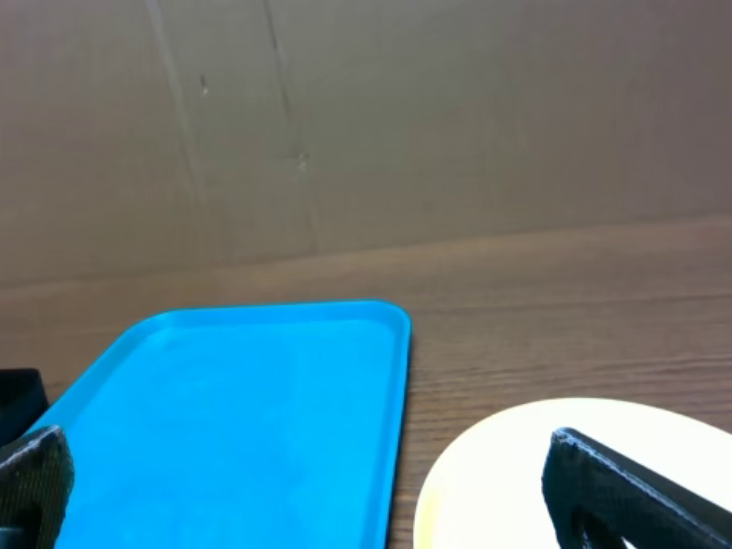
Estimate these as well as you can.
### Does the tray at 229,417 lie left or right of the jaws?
left

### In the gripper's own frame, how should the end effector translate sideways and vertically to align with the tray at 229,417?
61 mm left, 193 mm down

